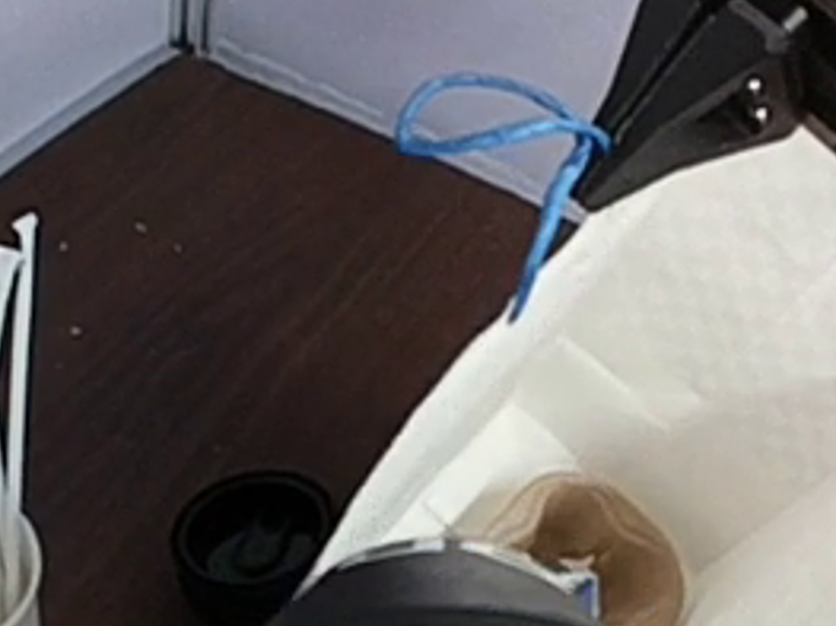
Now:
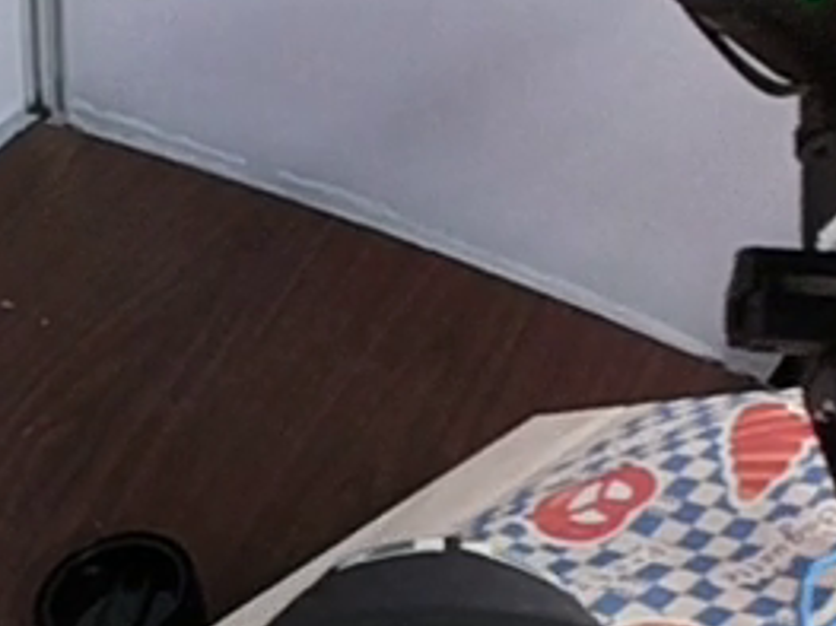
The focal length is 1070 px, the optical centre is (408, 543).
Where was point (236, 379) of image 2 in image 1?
[365, 323]
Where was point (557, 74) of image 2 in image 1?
hidden
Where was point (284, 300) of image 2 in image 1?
[417, 252]
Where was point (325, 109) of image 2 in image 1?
[472, 70]
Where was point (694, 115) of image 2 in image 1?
out of view
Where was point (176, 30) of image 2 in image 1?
out of view
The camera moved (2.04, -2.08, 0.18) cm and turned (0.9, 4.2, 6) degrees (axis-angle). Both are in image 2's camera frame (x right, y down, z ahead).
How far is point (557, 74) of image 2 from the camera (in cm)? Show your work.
Same point in image 1: hidden, so can't triangulate
Estimated depth ≈ 73.4 cm
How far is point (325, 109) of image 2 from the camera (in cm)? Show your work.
Same point in image 1: (472, 70)
Lens distortion: too large to triangulate
Estimated depth ≈ 82.9 cm
